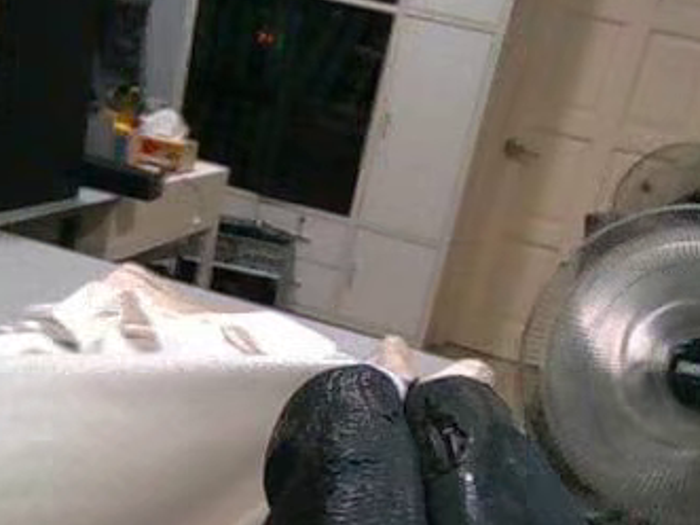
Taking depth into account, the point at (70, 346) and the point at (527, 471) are 0.77 meters apart.
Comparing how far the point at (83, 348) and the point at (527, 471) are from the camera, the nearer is the point at (527, 471).
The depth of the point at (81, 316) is 0.81 meters.
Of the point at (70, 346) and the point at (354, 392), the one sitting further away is the point at (70, 346).
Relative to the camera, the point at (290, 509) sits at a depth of 0.07 meters.
